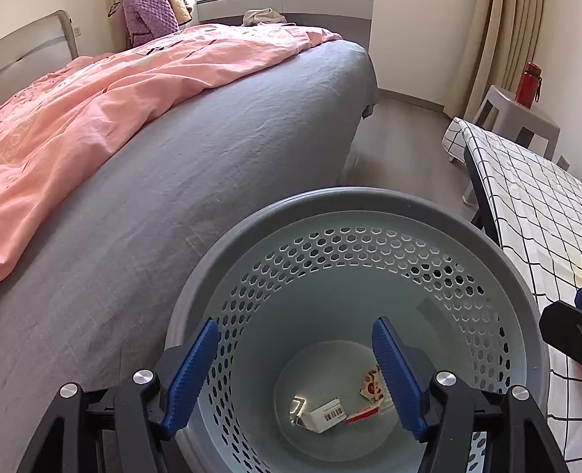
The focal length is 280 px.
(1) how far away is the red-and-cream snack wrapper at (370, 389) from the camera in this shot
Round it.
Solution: 29 cm
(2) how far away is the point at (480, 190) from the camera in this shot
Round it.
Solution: 29 cm
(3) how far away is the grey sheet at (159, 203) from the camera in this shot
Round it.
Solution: 21 cm
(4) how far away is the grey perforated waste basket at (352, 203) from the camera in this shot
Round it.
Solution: 23 cm
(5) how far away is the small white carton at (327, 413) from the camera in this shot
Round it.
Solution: 27 cm
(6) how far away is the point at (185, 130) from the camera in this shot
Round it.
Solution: 27 cm
